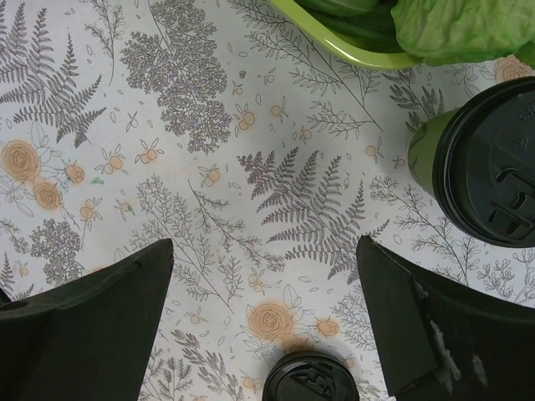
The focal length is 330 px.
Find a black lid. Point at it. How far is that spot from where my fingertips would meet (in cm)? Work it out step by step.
Where the fingertips would meet: at (264, 246), depth: about 14.9 cm
Black lid: at (483, 167), depth: about 16.0 cm
Ahead = object depth - fingertip depth = 16.0 - 14.9 = 1.1 cm
Right of the fingertips: about 10.8 cm
Down from the fingertips: about -3.7 cm
Total distance = sqrt(ahead^2 + right^2 + down^2) = sqrt(1.1^2 + 10.8^2 + (-3.7)^2) = 11.5 cm
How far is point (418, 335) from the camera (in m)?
0.09
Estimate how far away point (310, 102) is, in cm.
27.7
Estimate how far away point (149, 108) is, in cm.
29.2
